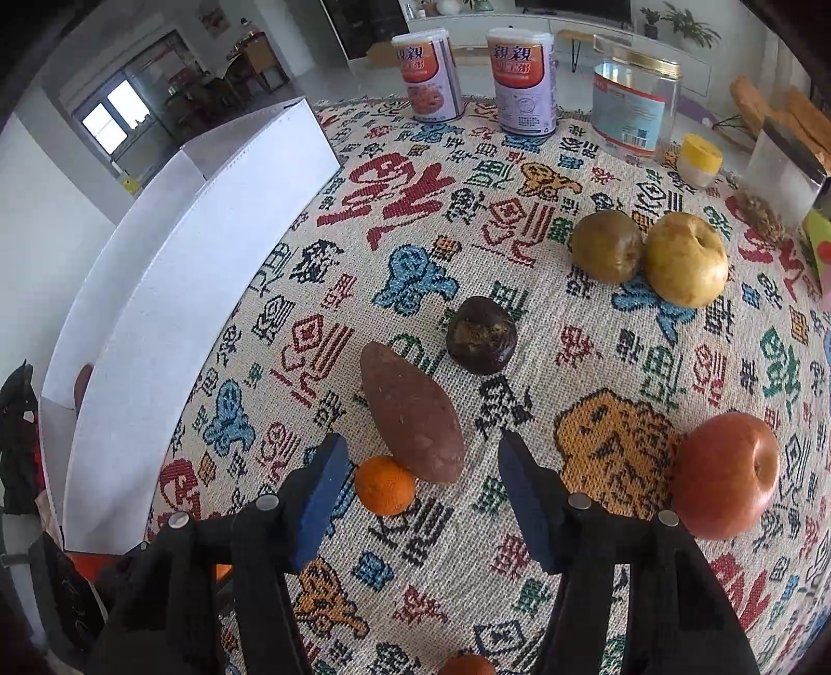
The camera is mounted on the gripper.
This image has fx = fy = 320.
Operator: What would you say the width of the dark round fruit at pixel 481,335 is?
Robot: Approximately 0.038 m
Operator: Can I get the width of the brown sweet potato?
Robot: Approximately 0.039 m
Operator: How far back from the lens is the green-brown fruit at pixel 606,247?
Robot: Approximately 0.151 m
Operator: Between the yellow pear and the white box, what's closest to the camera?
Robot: The yellow pear
